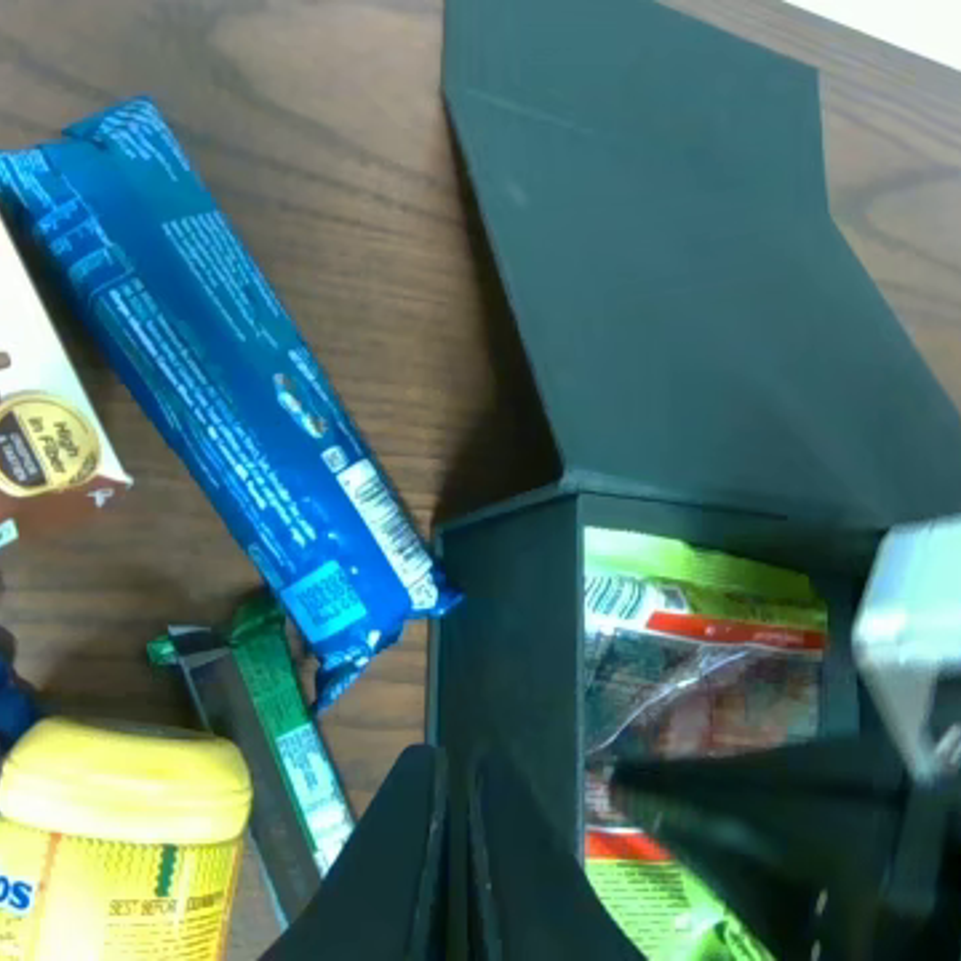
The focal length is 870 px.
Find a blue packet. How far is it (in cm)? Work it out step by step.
Position in the image: (105, 198)
Opposite edges: (60, 143), (394, 642)
Apparent span = √((394 - 60)² + (642 - 143)²) = 600 px
True span ≈ 16.3 cm
Depth = focal length · true span / apparent span = 870 · 16.3 / 600 = 23.6 cm
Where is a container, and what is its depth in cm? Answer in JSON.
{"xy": [121, 799], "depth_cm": 18.8}
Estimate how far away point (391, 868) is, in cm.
6.6
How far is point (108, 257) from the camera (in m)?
0.224
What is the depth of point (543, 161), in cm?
32.0
